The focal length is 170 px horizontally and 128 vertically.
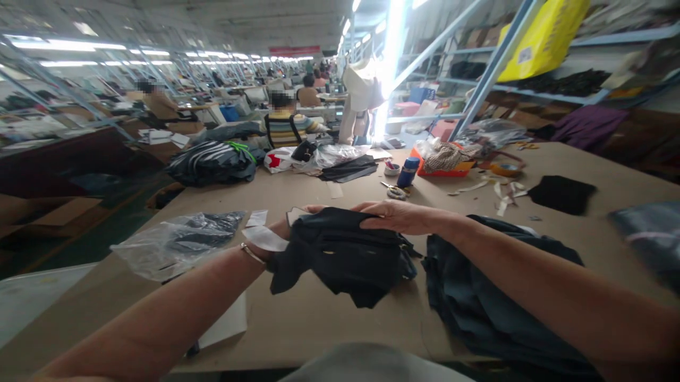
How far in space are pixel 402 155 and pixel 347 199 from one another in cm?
68.8

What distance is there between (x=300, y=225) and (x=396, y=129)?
1762mm

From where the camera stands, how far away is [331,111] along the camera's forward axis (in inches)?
69.06

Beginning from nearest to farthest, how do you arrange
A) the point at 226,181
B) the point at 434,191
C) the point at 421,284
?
the point at 421,284 → the point at 434,191 → the point at 226,181

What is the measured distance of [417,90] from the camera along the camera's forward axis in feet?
6.186

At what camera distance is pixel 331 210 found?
0.666 feet

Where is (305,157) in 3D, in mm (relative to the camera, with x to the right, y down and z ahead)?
(-216, -286, 1007)

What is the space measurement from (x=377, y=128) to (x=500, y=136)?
0.782 metres

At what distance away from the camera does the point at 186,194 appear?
2.968 ft

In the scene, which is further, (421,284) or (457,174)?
(457,174)

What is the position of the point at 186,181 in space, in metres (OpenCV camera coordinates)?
(-0.818, -0.081, 0.882)

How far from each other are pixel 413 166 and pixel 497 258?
0.648 metres

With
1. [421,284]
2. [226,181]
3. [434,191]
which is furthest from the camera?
[226,181]

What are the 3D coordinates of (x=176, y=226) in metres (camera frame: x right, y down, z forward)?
(-0.548, 0.147, 0.553)

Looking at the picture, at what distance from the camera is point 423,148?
0.915 m

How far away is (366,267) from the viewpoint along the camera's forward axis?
0.976 ft

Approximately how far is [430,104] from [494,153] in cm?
103.9

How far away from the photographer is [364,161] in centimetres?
105.5

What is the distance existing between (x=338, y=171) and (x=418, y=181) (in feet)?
1.462

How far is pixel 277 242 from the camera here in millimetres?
187

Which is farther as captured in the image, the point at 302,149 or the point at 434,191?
the point at 302,149

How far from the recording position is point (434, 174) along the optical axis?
0.906 m
